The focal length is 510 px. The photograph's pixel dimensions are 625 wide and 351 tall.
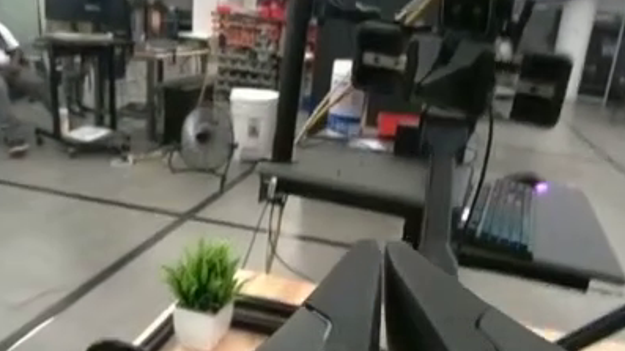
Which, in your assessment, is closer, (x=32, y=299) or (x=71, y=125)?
(x=32, y=299)

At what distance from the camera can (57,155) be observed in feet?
13.458

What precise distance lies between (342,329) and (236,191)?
3.678 metres

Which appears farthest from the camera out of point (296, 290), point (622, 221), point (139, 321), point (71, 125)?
point (71, 125)

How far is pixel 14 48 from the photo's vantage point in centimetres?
399.5

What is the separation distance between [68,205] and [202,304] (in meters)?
2.853

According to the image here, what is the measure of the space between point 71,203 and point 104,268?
904mm

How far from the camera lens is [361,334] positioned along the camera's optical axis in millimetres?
65

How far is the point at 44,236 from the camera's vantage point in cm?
282.2

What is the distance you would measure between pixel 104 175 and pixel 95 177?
0.064 metres

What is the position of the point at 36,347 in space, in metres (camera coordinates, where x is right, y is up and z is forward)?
(-1.044, -0.651, 1.970)

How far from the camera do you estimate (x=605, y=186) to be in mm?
4139

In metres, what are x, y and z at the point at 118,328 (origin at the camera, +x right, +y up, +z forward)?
(-0.791, -0.625, 2.120)

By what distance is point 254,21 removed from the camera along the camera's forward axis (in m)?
4.286

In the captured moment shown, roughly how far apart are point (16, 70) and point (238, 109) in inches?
69.38

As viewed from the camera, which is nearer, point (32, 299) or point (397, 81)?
point (397, 81)

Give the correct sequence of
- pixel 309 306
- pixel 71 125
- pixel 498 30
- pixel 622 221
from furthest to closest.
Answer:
pixel 71 125, pixel 622 221, pixel 498 30, pixel 309 306

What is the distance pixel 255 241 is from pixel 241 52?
79.43 inches

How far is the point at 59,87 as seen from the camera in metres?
4.120

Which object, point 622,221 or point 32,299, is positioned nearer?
point 32,299

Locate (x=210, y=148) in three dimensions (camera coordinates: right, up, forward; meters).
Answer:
(-0.779, 0.206, 3.945)

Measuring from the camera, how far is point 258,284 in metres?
0.907

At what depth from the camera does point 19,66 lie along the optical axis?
404.6 centimetres
